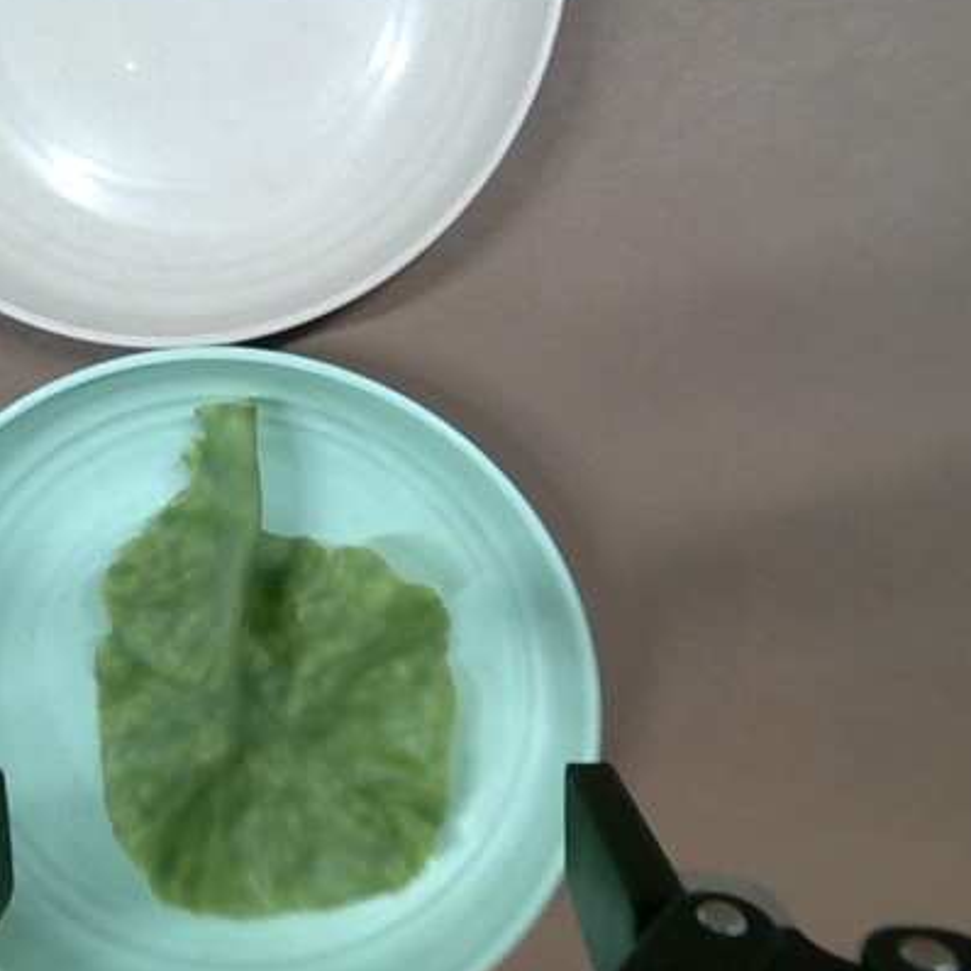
depth from camera for the cream plate located at column 164, row 96
In centimeters, please. Just the number.
24.8
depth from camera for the crinkled green lettuce leaf located at column 274, row 669
In centimeters, please. Just the number.
25.6
Find the true width of the crinkled green lettuce leaf located at column 274, row 669. In centimeters, please. Just the number.
9.7
wondering how long the crinkled green lettuce leaf located at column 274, row 669 is
In centimeters, please. Just the number.
14.1
